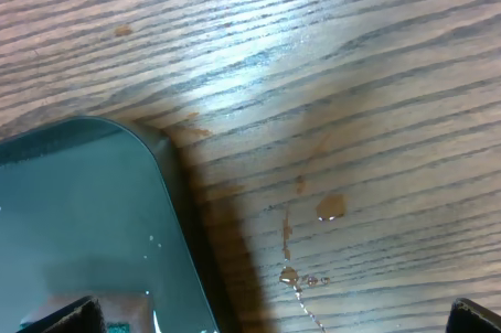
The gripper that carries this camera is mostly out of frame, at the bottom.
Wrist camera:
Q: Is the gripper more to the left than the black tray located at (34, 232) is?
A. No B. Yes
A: A
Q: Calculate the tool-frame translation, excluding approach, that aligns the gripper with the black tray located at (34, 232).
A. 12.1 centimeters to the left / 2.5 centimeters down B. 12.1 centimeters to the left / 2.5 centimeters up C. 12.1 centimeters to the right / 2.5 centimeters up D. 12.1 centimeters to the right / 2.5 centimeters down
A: A
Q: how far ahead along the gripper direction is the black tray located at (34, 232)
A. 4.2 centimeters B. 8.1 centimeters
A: B
